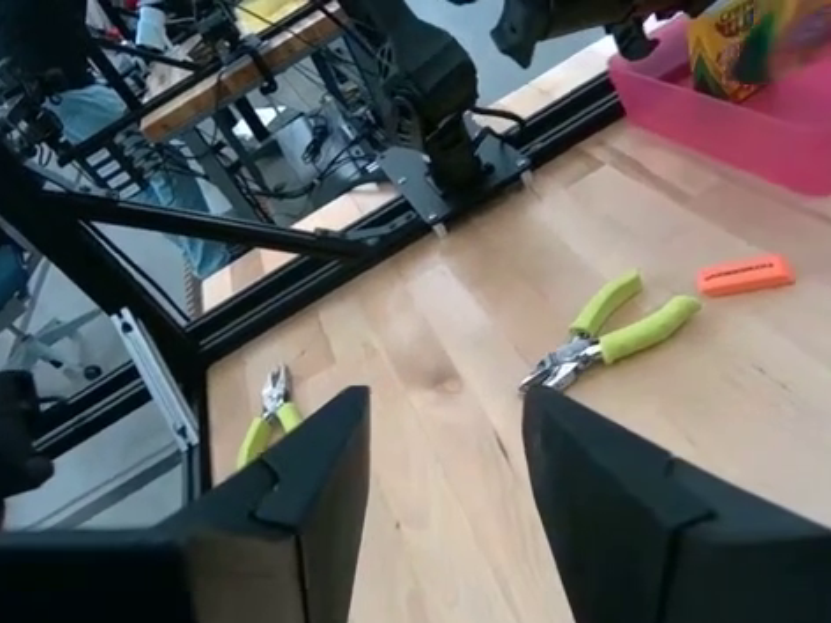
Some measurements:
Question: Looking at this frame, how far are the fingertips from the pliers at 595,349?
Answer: 0.314 m from the fingertips.

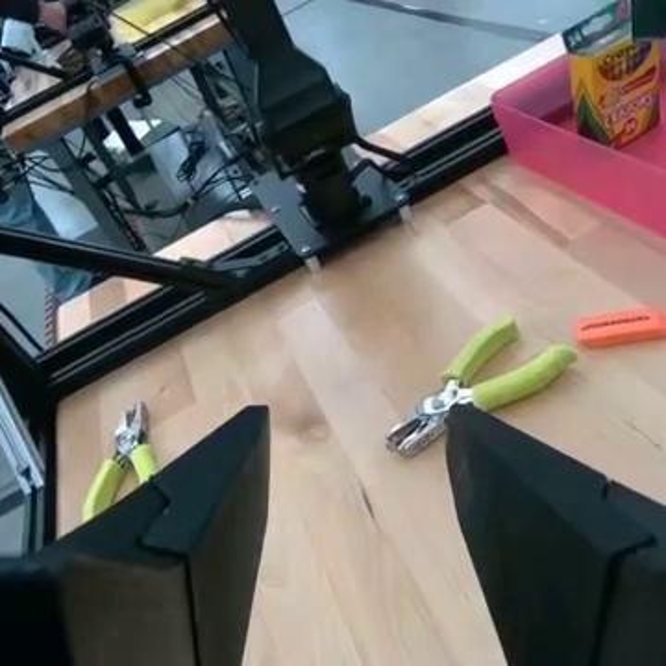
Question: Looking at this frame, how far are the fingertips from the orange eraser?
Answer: 0.354 m from the fingertips.

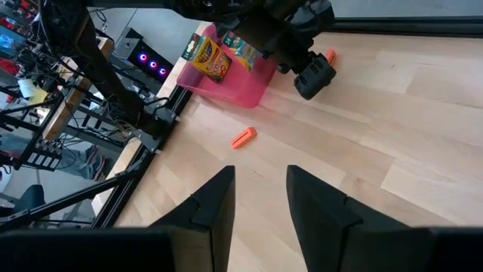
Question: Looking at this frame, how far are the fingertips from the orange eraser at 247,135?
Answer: 0.386 m from the fingertips.

